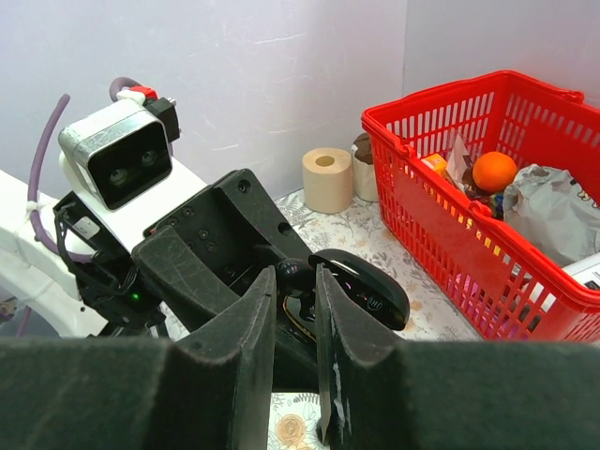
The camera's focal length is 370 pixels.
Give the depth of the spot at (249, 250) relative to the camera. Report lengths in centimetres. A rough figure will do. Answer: 22 centimetres
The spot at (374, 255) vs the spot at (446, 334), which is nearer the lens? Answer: the spot at (446, 334)
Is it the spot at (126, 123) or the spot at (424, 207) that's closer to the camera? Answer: the spot at (126, 123)
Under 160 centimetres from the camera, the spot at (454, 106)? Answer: yes
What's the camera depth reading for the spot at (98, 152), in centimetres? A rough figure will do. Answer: 16 centimetres
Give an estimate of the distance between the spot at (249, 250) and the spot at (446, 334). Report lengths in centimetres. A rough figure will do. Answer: 47 centimetres
